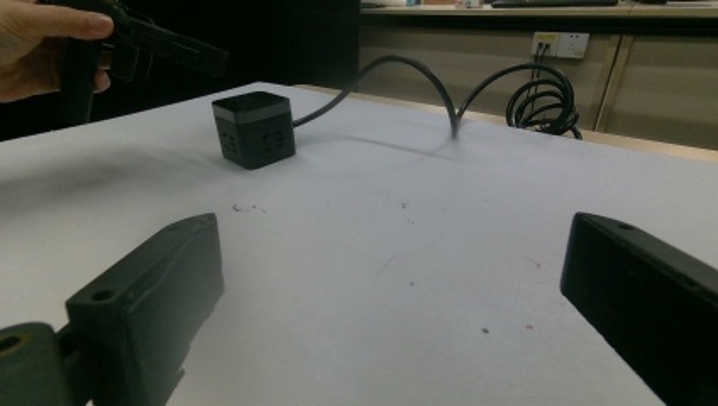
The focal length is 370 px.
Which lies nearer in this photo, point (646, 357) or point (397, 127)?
point (646, 357)

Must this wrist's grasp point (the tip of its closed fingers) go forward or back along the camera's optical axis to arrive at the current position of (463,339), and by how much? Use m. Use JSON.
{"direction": "forward", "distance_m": 0.061}

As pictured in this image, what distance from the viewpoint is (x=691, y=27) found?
1.062 metres

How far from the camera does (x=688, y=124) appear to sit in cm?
119.7

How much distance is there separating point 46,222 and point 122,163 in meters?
0.109

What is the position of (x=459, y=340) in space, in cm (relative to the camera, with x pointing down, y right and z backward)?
(6.4, 4.8, -17.2)

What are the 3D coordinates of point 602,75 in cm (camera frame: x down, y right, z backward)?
(-44.3, 84.0, -125.3)

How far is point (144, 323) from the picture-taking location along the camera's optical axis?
2.36 inches

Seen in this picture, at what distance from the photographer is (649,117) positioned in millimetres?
1240

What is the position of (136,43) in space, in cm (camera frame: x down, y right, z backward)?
(-12.8, -17.6, -29.0)

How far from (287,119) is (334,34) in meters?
1.001

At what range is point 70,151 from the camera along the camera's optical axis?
0.406 metres

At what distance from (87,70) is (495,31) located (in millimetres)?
1339

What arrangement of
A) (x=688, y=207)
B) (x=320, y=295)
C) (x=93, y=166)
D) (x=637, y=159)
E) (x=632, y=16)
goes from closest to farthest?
(x=320, y=295)
(x=688, y=207)
(x=637, y=159)
(x=93, y=166)
(x=632, y=16)

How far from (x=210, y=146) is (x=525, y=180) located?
0.321m

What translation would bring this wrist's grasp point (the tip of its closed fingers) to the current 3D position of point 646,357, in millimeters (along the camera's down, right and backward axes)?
(22, 47, 41)

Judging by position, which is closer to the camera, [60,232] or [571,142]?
[60,232]

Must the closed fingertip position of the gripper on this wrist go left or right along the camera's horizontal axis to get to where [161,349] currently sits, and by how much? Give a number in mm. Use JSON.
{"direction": "left", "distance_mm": 44}

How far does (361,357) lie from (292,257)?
86 mm

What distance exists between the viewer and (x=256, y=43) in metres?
1.003

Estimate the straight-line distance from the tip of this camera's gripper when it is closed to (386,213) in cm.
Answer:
16.0

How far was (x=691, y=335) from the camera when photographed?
0.062 m

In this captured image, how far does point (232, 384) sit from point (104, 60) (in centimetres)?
31.5

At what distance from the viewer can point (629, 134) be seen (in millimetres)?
1299

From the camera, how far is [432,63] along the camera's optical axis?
1493 mm

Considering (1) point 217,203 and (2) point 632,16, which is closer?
(1) point 217,203

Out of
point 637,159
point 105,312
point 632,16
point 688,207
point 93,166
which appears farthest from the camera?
point 632,16
